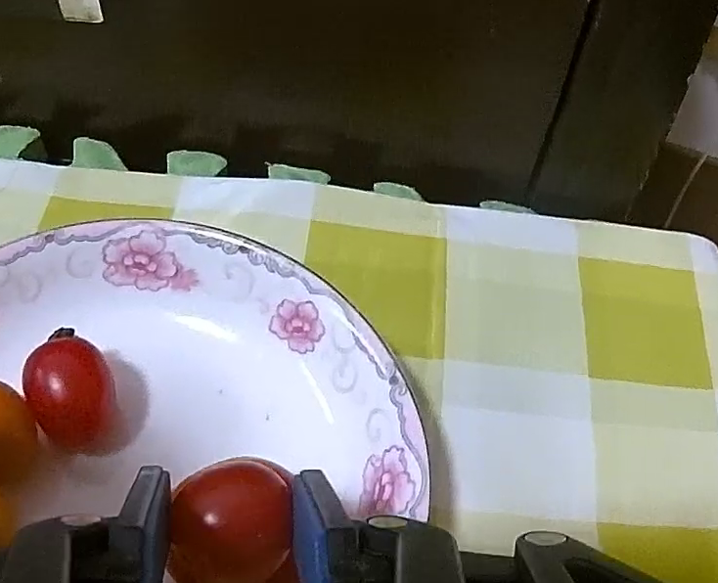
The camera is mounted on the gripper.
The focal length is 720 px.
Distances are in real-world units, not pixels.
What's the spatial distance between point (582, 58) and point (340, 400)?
About 159 mm, straight-line.

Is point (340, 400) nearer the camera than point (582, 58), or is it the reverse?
Point (340, 400) is nearer the lens.

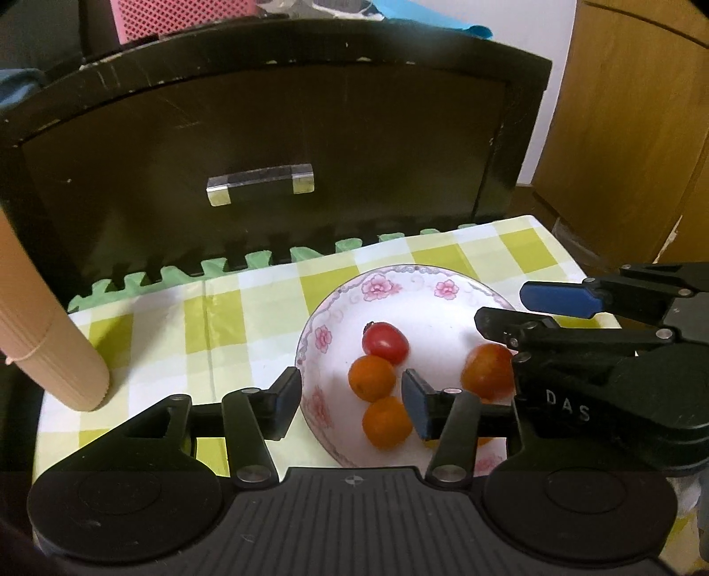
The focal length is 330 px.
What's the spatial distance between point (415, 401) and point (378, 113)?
About 230 mm, straight-line.

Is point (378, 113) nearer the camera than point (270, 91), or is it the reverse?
Point (270, 91) is nearer the lens.

